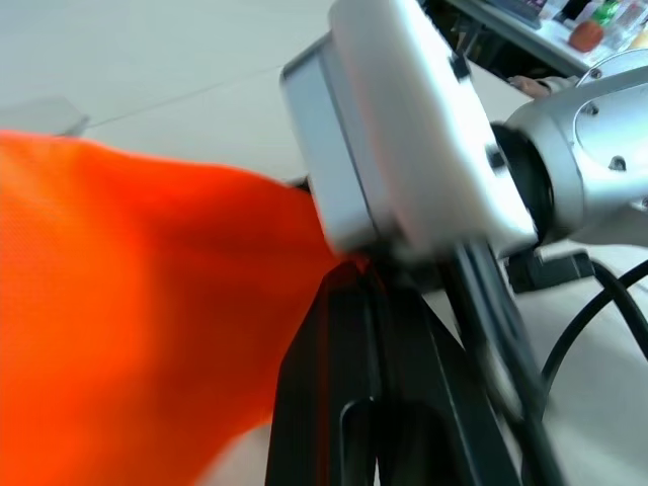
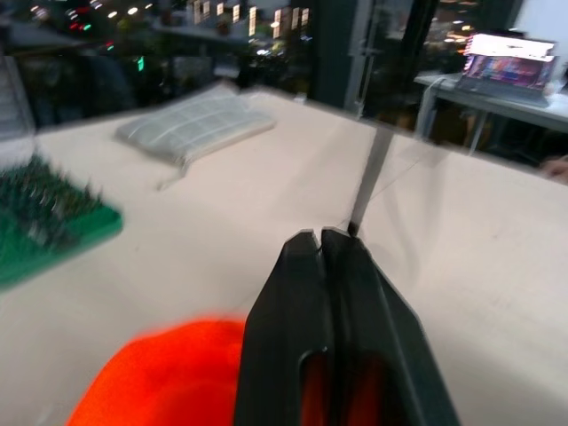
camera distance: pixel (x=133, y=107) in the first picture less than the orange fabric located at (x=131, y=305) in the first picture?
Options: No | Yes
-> No
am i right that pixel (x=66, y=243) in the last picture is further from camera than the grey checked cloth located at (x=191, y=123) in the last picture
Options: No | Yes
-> No
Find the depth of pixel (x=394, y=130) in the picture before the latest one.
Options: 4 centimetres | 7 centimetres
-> 7 centimetres
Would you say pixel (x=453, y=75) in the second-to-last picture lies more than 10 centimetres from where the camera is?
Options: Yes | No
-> No
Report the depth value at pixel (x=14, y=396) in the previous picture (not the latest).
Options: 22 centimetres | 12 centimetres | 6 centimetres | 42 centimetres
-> 12 centimetres
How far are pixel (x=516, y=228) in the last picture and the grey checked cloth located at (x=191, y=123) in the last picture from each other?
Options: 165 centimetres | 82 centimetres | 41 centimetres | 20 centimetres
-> 41 centimetres
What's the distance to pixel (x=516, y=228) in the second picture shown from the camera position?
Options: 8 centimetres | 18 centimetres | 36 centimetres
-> 36 centimetres
